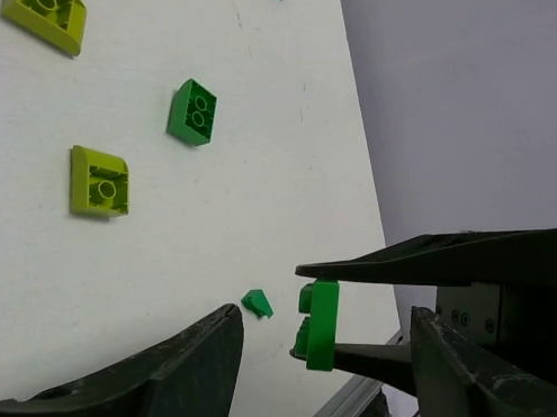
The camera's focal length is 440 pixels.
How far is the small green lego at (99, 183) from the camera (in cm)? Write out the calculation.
True size ≈ 4.5 cm
Opposite edges: (98, 215), (101, 152)
Apparent size = sqrt((101 - 98)^2 + (215 - 152)^2) = 63 px
Depth = focal length * true size / apparent size = 440 * 4.5 / 63 = 31.4 cm
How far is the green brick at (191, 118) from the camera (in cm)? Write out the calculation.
True size ≈ 5.5 cm
Opposite edges: (187, 143), (198, 83)
Apparent size = sqrt((198 - 187)^2 + (143 - 83)^2) = 61 px
Depth = focal length * true size / apparent size = 440 * 5.5 / 61 = 39.7 cm
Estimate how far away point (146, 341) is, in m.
0.354
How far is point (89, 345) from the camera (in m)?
0.314
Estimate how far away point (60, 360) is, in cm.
29.6
